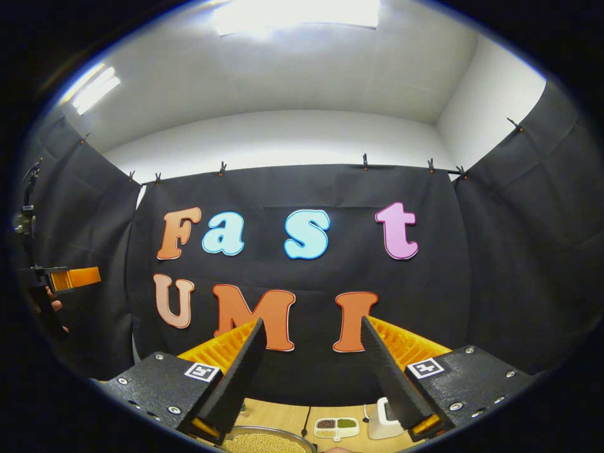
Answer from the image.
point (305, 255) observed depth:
0.79 m
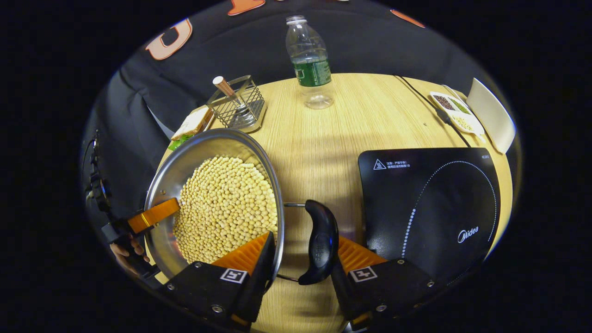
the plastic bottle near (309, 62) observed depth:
0.17 m
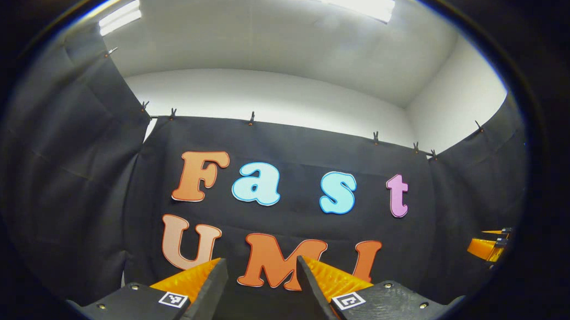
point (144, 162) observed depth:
0.80 m
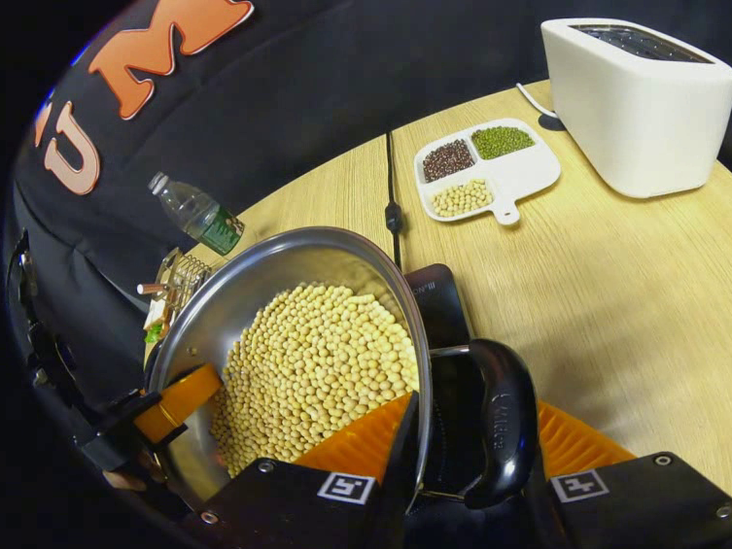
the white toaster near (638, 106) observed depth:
0.11 m
